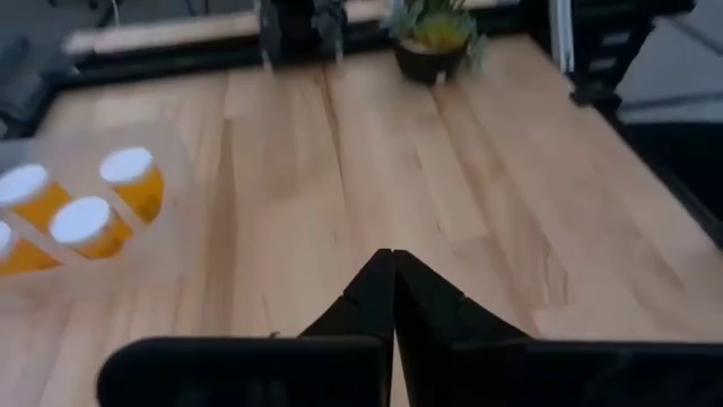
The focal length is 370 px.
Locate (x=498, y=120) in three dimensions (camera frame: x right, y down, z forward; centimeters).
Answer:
(16.8, -10.8, 45.5)

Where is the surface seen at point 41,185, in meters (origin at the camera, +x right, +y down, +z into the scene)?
(-0.286, -0.019, 0.321)

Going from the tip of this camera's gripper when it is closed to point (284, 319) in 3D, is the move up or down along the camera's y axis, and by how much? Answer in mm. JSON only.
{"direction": "down", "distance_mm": 76}

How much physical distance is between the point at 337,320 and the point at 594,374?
4.0cm

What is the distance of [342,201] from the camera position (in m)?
0.385

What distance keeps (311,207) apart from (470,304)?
1.048 ft

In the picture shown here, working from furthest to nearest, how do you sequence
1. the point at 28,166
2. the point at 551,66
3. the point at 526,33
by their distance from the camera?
the point at 526,33 → the point at 551,66 → the point at 28,166

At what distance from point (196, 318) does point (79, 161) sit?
0.212m

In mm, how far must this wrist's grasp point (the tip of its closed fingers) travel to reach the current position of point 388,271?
22

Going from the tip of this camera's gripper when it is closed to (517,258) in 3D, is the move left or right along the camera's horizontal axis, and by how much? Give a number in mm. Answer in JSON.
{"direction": "right", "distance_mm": 132}

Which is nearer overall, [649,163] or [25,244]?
[25,244]

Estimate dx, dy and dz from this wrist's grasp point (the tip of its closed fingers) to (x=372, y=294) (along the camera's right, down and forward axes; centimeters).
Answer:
(-0.8, -0.1, -3.4)

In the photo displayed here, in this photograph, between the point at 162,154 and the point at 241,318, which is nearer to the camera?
the point at 241,318

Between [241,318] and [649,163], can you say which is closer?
[241,318]

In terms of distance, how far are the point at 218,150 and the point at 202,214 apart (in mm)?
95

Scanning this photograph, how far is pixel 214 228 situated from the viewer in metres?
0.369

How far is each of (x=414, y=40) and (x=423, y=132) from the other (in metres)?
0.123

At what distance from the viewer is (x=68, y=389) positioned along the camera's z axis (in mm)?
281

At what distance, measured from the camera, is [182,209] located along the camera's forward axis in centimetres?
34.1

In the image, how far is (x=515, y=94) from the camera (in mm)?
486

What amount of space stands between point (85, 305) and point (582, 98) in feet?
1.950

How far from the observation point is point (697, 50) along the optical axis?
198.7 cm

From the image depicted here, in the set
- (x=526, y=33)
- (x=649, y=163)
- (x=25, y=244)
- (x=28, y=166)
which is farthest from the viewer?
(x=526, y=33)

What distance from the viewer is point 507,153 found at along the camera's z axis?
1.378 ft

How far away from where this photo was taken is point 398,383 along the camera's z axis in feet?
0.907

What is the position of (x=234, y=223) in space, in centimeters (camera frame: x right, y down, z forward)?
(-13.2, 1.6, 37.2)

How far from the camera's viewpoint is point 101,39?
2.001 feet
